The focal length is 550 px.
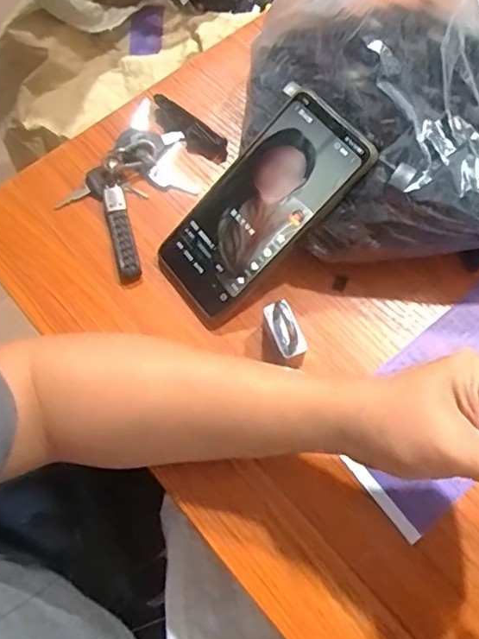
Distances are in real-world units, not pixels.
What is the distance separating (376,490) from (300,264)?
16.0cm

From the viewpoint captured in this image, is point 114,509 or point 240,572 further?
point 114,509

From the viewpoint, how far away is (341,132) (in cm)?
36.1

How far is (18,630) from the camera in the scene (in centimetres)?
28.7

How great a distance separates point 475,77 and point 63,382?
0.33 metres

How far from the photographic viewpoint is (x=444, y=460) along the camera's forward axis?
268 mm

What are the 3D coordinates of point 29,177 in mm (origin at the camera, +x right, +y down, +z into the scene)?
(-173, -118, 448)

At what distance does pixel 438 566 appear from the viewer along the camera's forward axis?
35.5cm

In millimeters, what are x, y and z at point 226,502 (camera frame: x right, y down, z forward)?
(-8, 118, 377)

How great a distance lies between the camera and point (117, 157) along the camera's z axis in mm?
444

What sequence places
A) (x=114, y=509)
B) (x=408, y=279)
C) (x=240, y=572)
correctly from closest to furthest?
(x=240, y=572) → (x=408, y=279) → (x=114, y=509)

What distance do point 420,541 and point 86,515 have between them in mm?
292

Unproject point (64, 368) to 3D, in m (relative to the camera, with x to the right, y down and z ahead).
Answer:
(-0.102, 0.027, 0.327)

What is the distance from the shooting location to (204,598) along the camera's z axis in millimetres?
451

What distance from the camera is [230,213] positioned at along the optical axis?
39.7cm

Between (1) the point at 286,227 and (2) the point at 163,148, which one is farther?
(2) the point at 163,148

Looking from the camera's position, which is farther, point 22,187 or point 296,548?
point 22,187

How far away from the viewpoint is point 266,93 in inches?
15.97

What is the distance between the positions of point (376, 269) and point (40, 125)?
62.3cm

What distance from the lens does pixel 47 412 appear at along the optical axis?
1.077 feet

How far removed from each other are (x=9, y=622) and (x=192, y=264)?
239 mm

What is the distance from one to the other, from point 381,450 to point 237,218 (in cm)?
19.1

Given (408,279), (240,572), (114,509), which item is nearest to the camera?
(240,572)
